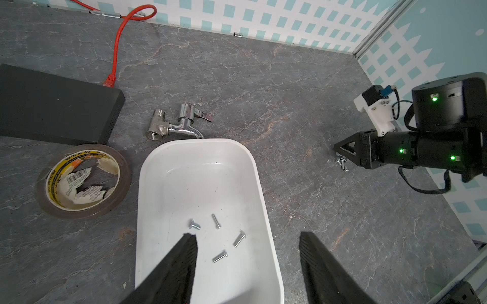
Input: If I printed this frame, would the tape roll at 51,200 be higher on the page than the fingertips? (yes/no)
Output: yes
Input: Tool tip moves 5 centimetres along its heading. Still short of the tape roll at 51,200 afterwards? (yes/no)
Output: yes
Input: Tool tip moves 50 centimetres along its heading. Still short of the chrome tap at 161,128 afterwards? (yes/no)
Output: no
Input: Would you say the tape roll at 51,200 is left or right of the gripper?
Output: left
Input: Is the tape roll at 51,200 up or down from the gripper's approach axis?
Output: down
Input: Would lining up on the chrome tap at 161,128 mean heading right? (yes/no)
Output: no
